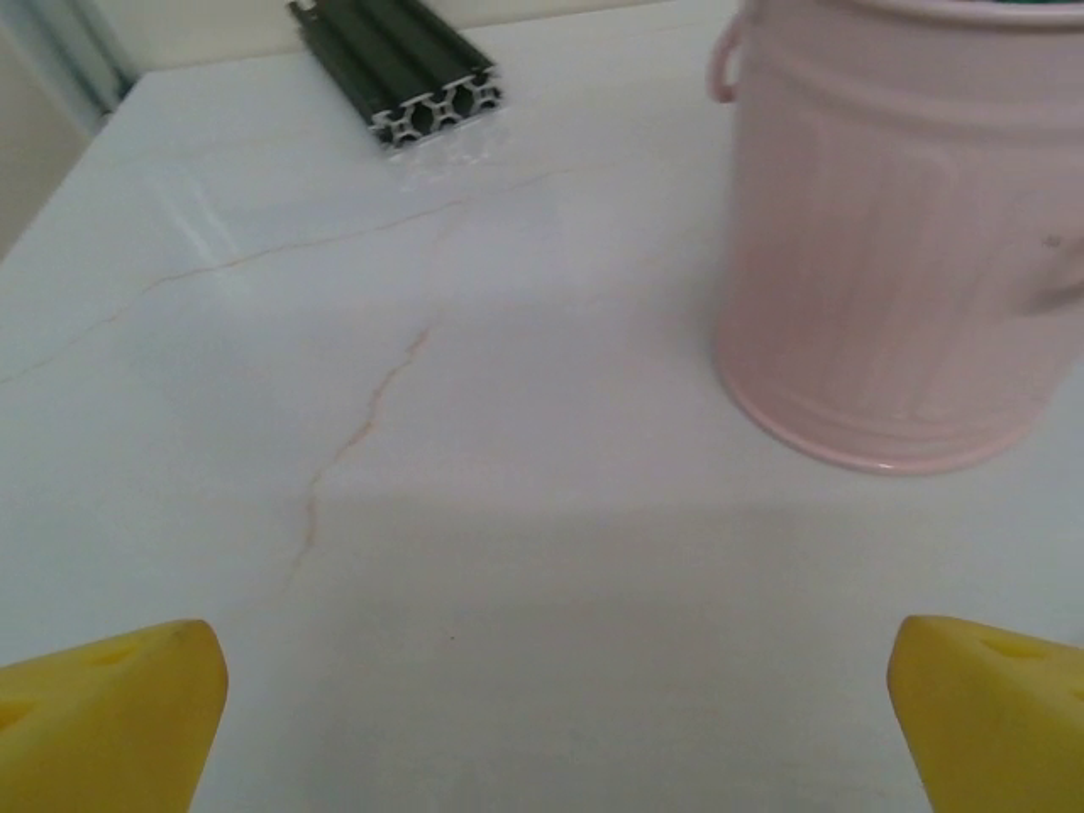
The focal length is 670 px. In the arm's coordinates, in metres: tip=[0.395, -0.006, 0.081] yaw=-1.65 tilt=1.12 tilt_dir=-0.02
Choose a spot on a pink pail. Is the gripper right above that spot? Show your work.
Pink pail: pixel (881, 254)
Spot straight below the gripper: (591, 750)
Gap right in the image ≈ 0.063 m
Gap up in the image ≈ 0.067 m
Image right, in the arm's axes = (cos(yaw), sin(yaw)) = (cos(-1.65), sin(-1.65)) = (-0.079, -0.997)
Image up, in the arm's axes = (-sin(yaw), cos(yaw)) = (0.997, -0.079)
Move = gap right * image right + gap up * image up = 0.063 * (-0.079, -0.997) + 0.067 * (0.997, -0.079) = (0.062, -0.068) m
New position = tip + move = (0.395, -0.006) + (0.062, -0.068) = (0.457, -0.074) m
Length of the move = sqrt(0.062^2 + (-0.068)^2) = 0.092 m
Lined up (within 0.02 m)? 0.092 >= 0.02, so no
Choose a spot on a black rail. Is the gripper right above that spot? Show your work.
Black rail: pixel (398, 77)
Spot straight below the gripper: (591, 750)
Gap right in the image ≈ -0.072 m
Gap up in the image ≈ 0.268 m
Image right, in the arm's axes = (cos(yaw), sin(yaw)) = (cos(-1.65), sin(-1.65)) = (-0.079, -0.997)
Image up, in the arm's axes = (-sin(yaw), cos(yaw)) = (0.997, -0.079)
Move = gap right * image right + gap up * image up = -0.072 * (-0.079, -0.997) + 0.268 * (0.997, -0.079) = (0.273, 0.051) m
New position = tip + move = (0.395, -0.006) + (0.273, 0.051) = (0.668, 0.045) m
Length of the move = sqrt(0.273^2 + 0.051^2) = 0.278 m
Lined up (within 0.02 m)? 0.278 >= 0.02, so no
